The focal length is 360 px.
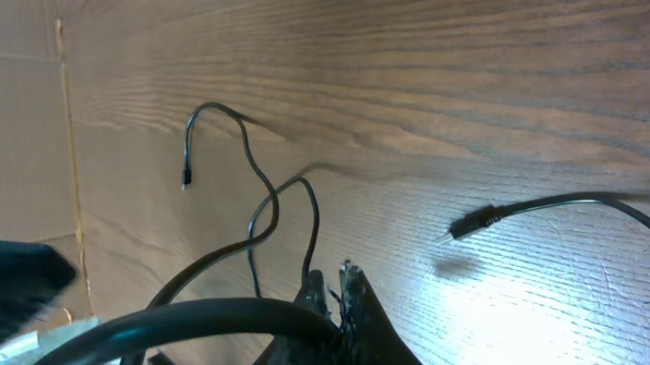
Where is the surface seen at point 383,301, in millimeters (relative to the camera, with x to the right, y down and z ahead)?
(49, 99, 296)

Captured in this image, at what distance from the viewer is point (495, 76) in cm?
21.7

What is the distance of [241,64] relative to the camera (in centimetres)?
37.0

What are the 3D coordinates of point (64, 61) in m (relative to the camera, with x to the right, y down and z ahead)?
(-0.549, -0.256, 0.738)

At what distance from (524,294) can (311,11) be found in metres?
0.271

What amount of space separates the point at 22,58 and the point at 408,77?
81.2cm

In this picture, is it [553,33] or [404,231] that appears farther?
[404,231]

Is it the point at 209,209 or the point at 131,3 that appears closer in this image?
the point at 209,209

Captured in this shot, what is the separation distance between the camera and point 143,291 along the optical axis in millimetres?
627

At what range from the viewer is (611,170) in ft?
0.615

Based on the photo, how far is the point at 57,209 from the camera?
77.8 cm

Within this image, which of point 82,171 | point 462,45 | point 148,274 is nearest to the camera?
point 462,45

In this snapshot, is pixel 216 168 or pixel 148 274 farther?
pixel 148 274

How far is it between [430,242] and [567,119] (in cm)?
11.9

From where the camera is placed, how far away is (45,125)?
73.7 centimetres

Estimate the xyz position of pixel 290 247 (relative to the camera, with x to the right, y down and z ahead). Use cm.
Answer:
(-3.5, 6.6, 36.0)

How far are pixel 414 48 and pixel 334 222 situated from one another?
0.521ft

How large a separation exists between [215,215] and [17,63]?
0.599 metres

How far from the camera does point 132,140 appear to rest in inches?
22.42

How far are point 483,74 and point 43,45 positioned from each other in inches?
34.04

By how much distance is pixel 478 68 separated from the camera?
0.223m

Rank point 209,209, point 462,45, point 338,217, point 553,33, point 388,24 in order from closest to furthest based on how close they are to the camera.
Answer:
point 553,33
point 462,45
point 388,24
point 338,217
point 209,209

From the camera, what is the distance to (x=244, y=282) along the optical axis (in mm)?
422
